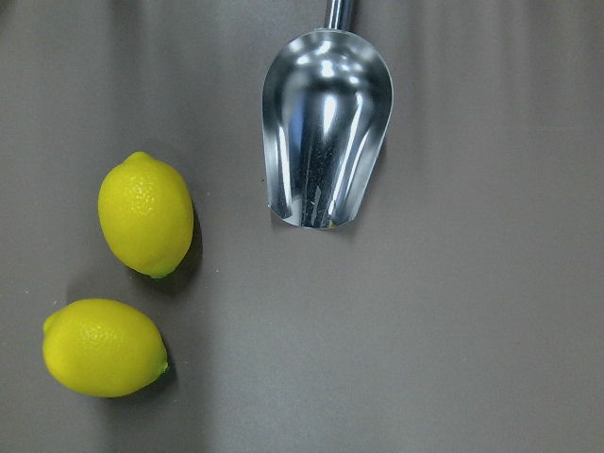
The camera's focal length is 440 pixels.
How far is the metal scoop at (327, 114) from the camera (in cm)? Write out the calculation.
Physical size ≈ 9.6 cm
Edge pixels: (263, 114), (390, 114)
Size in pixels = 390 - 263 = 127 px
Depth = focal length * physical size / size in pixels = 440 * 9.6 / 127 = 33.3 cm
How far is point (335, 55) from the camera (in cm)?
31.8
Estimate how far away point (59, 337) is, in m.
0.307
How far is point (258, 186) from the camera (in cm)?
36.5
